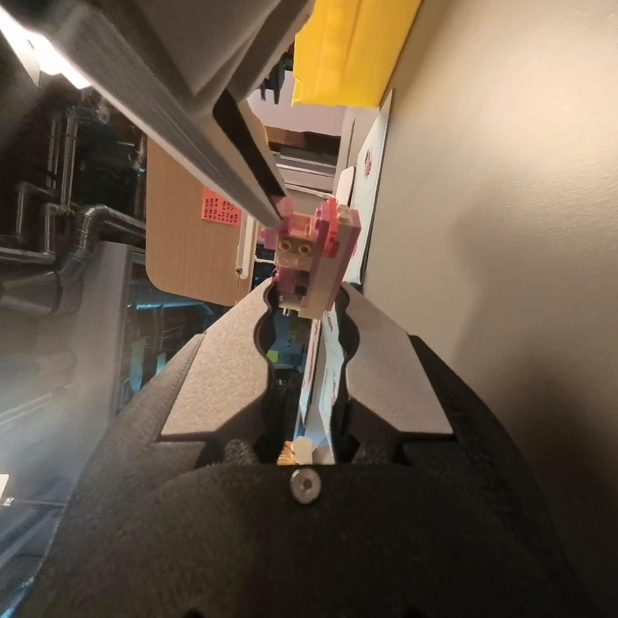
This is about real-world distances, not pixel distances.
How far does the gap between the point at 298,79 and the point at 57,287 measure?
308.0cm

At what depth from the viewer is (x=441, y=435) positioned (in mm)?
63

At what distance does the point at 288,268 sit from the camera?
4.63 inches

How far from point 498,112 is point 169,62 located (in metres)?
0.125

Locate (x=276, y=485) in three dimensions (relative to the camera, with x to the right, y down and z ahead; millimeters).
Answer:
(-6, 34, 50)

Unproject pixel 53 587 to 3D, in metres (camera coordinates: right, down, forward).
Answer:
(-0.041, 0.044, 0.041)

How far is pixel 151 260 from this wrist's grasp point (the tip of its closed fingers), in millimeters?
510

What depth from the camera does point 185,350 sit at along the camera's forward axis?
8.7 centimetres

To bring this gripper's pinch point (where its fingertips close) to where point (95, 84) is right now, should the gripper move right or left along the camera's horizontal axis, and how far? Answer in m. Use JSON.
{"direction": "left", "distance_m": 0.048}

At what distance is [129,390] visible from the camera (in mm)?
3494

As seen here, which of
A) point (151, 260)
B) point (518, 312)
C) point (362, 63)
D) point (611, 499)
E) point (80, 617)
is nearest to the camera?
point (80, 617)

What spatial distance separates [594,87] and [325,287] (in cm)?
10.2

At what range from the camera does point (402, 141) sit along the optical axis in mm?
213

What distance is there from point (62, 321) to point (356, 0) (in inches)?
138.06

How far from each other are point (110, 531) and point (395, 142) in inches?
11.33

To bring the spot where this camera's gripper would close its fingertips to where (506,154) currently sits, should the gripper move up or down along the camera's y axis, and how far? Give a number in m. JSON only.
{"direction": "up", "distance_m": 0.045}

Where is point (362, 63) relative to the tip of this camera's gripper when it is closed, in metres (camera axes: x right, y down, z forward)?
(0.053, -0.232, 0.109)

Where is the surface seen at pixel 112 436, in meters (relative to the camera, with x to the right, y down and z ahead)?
(-0.047, 0.030, 0.062)

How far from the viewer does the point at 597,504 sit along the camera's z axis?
59 mm

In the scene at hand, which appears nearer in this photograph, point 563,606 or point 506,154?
point 563,606

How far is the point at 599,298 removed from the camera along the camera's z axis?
0.211 ft

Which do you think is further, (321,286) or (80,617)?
(321,286)

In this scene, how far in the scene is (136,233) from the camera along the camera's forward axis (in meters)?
2.965

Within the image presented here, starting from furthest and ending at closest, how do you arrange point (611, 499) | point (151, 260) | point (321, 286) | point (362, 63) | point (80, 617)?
point (151, 260)
point (362, 63)
point (321, 286)
point (611, 499)
point (80, 617)

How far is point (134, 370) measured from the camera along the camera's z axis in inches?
140.05

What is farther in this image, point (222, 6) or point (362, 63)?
point (362, 63)

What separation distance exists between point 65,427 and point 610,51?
12.833 feet
